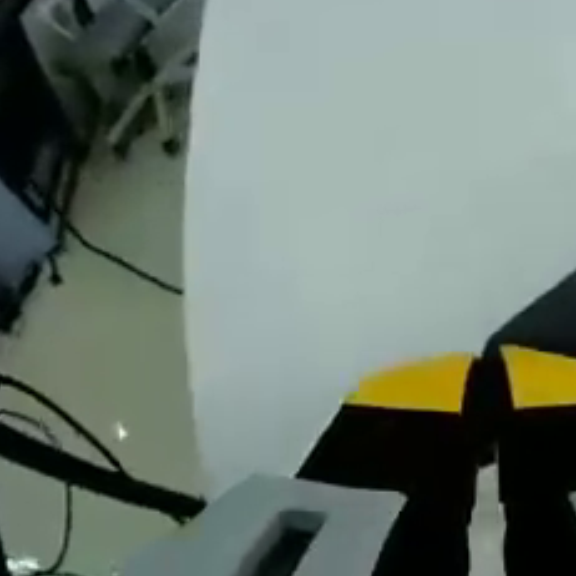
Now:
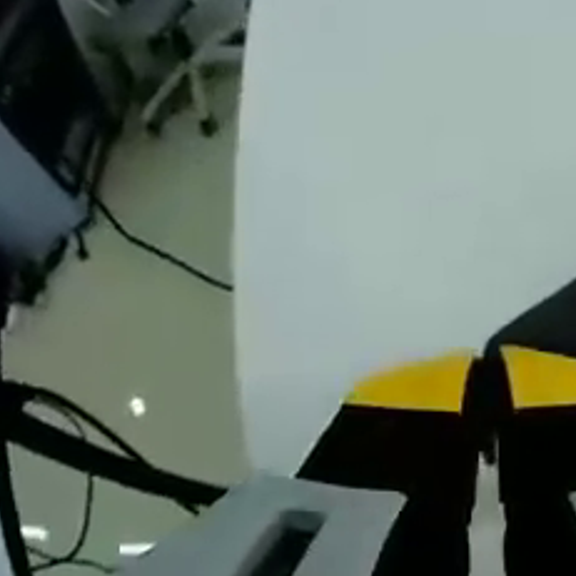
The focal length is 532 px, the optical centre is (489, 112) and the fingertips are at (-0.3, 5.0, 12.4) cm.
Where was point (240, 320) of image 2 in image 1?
[191, 322]
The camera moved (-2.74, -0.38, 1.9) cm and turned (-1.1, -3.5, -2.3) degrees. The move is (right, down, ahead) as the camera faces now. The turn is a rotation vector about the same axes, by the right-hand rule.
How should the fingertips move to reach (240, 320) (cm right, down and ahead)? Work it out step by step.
Match in image 1: (191, 322)
Lens distortion: too large to triangulate
Depth by eye ≈ 28.8 cm
Right of the camera ≈ -15.6 cm
Down from the camera ≈ 13.0 cm
From the fingertips = (right, down, depth) - fingertips = (-15.6, 13.0, 28.8) - (-0.3, 5.0, 12.4) = (-15.3, 8.0, 16.4) cm
Between the fingers? no
